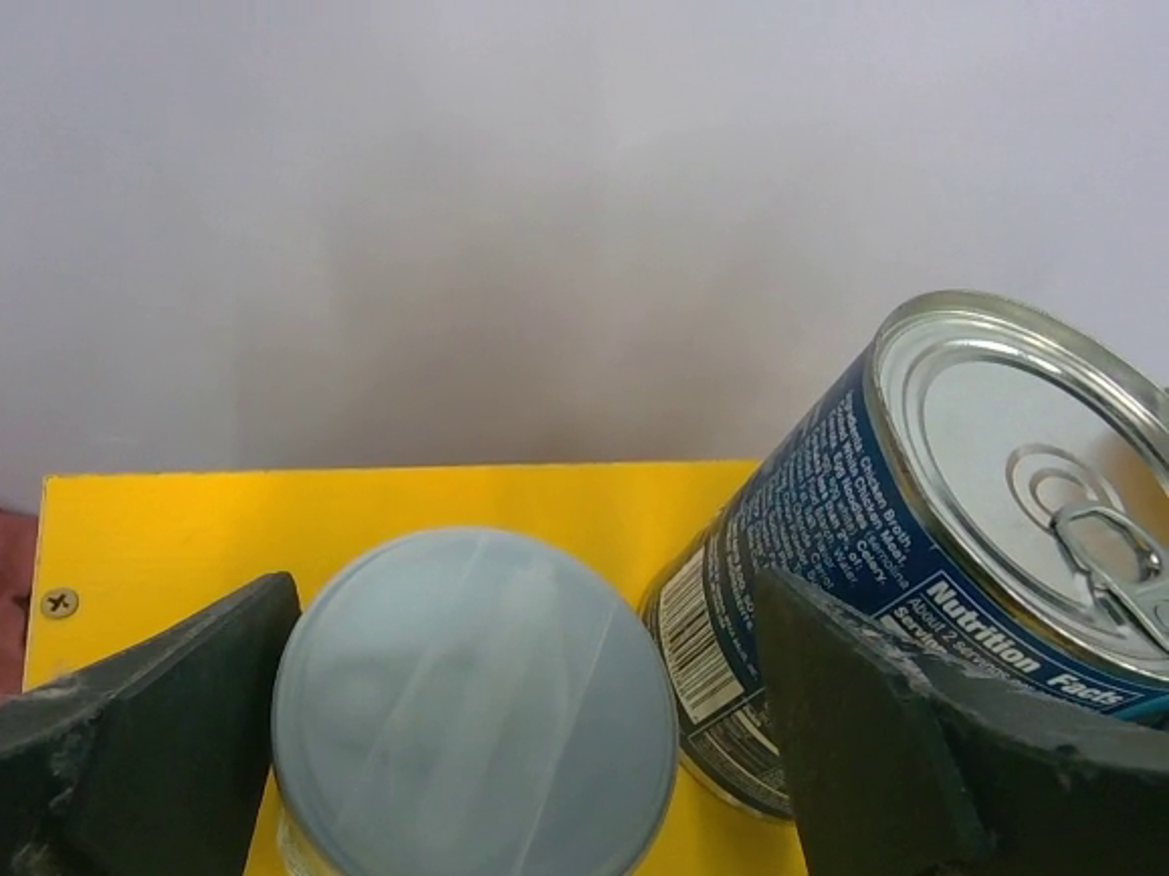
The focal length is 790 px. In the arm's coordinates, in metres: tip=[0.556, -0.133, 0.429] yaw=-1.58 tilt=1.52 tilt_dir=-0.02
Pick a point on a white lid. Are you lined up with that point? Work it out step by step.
White lid: at (475, 707)
Spot straight below the gripper: (522, 585)
Gap right in the picture ≈ -0.012 m
Gap up in the picture ≈ -0.032 m
Picture right, in the arm's axes = (cos(yaw), sin(yaw)) = (cos(-1.58), sin(-1.58)) = (-0.009, -1.000)
Picture up, in the arm's axes = (-sin(yaw), cos(yaw)) = (1.000, -0.009)
Move = gap right × picture right + gap up × picture up = -0.012 × (-0.009, -1.000) + (-0.032) × (1.000, -0.009) = (-0.032, 0.012) m
Target = tip + move = (0.556, -0.133) + (-0.032, 0.012) = (0.524, -0.121) m
Length of the move = √((-0.032)² + 0.012²) = 0.034 m
Lined up (within 0.02 m)? 0.034 ≥ 0.02, so no
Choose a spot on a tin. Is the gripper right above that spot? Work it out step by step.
Tin: at (970, 489)
Spot straight below the gripper: (522, 585)
Gap right in the picture ≈ 0.065 m
Gap up in the picture ≈ 0.004 m
Picture right, in the arm's axes = (cos(yaw), sin(yaw)) = (cos(-1.58), sin(-1.58)) = (-0.009, -1.000)
Picture up, in the arm's axes = (-sin(yaw), cos(yaw)) = (1.000, -0.009)
Move = gap right × picture right + gap up × picture up = 0.065 × (-0.009, -1.000) + 0.004 × (1.000, -0.009) = (0.003, -0.065) m
Target = tip + move = (0.556, -0.133) + (0.003, -0.065) = (0.559, -0.198) m
Length of the move = √(0.003² + (-0.065)²) = 0.065 m
Lined up (within 0.02 m)? 0.065 ≥ 0.02, so no
